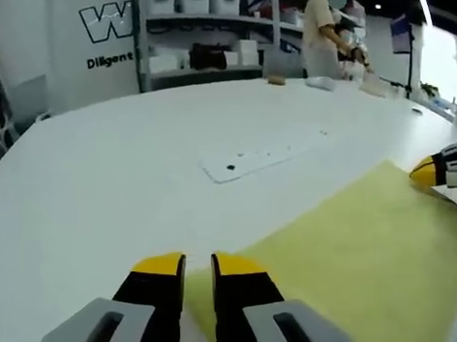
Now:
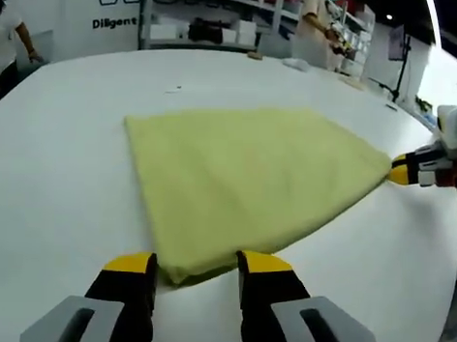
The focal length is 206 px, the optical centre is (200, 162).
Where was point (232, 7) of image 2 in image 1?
[229, 26]
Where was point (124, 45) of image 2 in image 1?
[124, 84]
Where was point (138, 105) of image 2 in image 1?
[182, 226]
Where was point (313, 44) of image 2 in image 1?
[324, 56]
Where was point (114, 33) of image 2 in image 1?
[111, 71]
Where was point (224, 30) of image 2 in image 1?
[226, 53]
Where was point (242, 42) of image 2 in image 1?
[246, 62]
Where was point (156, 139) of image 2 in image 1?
hidden
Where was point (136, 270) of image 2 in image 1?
on the gripper
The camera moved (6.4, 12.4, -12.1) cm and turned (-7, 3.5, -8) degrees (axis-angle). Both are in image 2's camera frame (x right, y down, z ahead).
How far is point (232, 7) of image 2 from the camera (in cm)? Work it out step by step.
Same point in image 1: (229, 26)
Lens distortion: too large to triangulate
Estimated depth: about 216.6 cm
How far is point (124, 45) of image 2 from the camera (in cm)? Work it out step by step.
Same point in image 1: (124, 84)
Lens distortion: too large to triangulate
Estimated depth: about 202.7 cm
